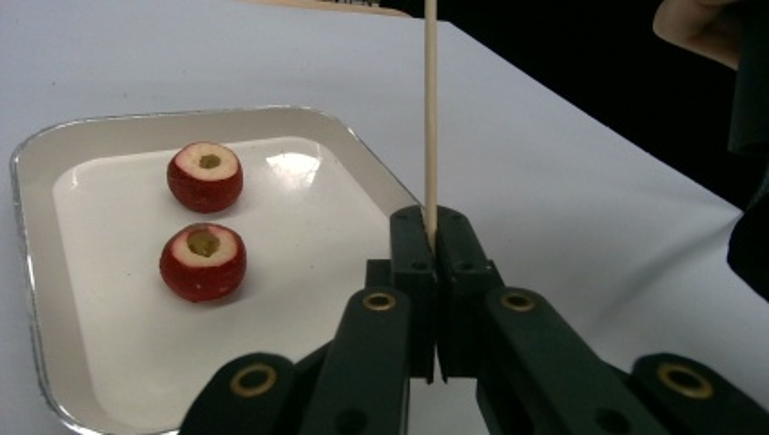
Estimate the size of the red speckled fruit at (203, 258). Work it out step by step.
Physical size: about 2.8 cm
Edges: (203, 223), (203, 299)
Size in the image = 299 - 223 = 76 px
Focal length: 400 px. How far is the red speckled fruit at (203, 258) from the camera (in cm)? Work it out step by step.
Depth = focal length * physical size / size in the image = 400 * 2.8 / 76 = 14.7 cm
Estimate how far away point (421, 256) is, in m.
0.082
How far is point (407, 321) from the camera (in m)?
0.065
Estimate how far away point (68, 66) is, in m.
0.232
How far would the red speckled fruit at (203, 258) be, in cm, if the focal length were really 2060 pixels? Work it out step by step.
Depth = focal length * physical size / size in the image = 2060 * 2.8 / 76 = 75.9 cm
